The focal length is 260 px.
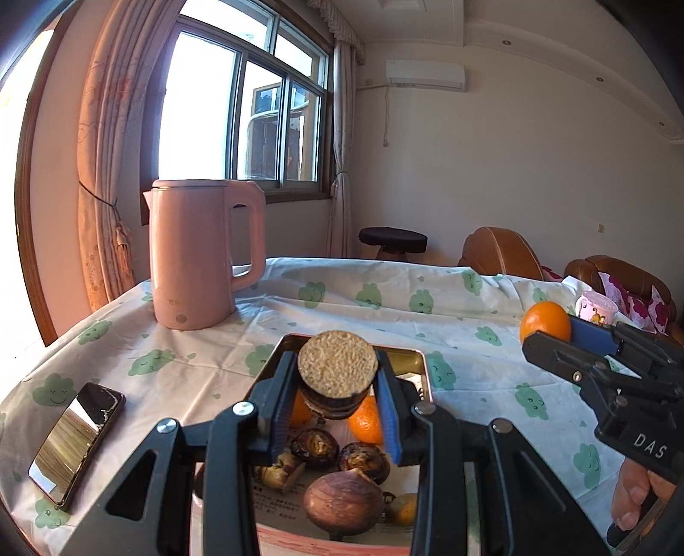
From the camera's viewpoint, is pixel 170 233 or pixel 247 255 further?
pixel 247 255

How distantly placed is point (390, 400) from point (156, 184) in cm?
37.1

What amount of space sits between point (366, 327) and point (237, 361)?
18.1 centimetres

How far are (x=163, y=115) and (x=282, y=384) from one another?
1312mm

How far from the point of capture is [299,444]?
0.566ft

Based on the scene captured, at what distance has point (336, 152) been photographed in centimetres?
209.8

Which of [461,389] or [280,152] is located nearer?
[461,389]

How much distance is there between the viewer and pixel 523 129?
5.388ft

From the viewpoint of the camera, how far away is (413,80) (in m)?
1.826

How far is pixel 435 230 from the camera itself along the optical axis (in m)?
2.369

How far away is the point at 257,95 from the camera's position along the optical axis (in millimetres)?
1301

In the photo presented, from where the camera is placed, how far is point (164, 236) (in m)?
0.294

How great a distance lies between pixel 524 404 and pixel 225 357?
14.33 inches

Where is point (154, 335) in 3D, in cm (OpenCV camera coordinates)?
(-26.1, 6.2, 31.2)

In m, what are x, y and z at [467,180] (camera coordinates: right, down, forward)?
(1.259, -1.064, 2.084)

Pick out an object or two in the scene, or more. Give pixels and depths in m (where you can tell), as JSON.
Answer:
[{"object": "pink kettle", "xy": [195, 256], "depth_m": 0.321}, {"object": "phone", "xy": [77, 441]}, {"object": "open tin box", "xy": [421, 363], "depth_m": 0.252}]

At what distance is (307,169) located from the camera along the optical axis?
7.000ft

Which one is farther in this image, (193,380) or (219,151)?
(219,151)
